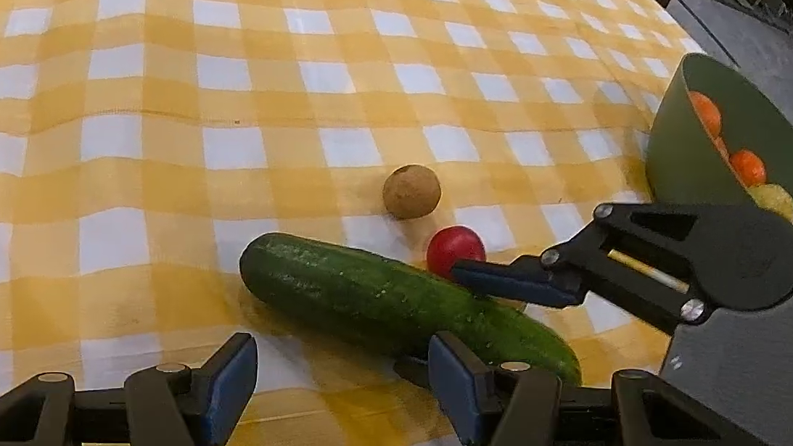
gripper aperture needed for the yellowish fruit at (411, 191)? approximately 3.0 cm
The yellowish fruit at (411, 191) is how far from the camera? approximately 26.5 cm
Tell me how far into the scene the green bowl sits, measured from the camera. approximately 29.3 cm
